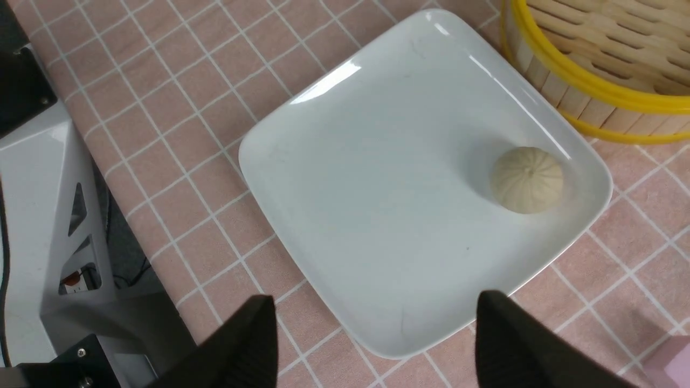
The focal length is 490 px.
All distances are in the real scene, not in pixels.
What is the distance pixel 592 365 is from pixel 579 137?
34.4 cm

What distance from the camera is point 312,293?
402 mm

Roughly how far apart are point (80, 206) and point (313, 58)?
31.3cm

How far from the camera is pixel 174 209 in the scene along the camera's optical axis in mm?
443

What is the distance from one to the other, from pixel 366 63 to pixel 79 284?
1.459 ft

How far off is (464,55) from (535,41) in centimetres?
7.2

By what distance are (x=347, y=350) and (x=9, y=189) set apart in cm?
39.5

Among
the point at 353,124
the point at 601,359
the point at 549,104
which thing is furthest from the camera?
the point at 353,124

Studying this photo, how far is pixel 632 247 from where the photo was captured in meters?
0.38

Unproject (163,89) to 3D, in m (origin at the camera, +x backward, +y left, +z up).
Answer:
(-0.481, 0.188, 0.111)

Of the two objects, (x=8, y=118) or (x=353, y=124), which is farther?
(x=8, y=118)

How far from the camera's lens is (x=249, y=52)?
480 mm

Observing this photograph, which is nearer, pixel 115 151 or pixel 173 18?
pixel 115 151

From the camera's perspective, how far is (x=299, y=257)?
1.313 feet

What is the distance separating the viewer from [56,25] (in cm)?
52.2

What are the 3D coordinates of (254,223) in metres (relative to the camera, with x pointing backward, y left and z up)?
(-0.428, 0.089, -0.018)

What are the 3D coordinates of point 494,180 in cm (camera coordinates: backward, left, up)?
(-38.2, -10.8, 1.8)

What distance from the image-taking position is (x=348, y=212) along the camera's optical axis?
1.361 feet

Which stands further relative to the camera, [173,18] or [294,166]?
[173,18]

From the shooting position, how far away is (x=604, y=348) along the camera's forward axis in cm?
36.1

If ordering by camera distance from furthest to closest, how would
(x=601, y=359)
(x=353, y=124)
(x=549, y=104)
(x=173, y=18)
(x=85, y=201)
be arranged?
(x=85, y=201), (x=173, y=18), (x=353, y=124), (x=549, y=104), (x=601, y=359)

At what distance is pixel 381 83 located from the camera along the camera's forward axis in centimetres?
44.5

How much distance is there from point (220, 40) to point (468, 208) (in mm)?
294
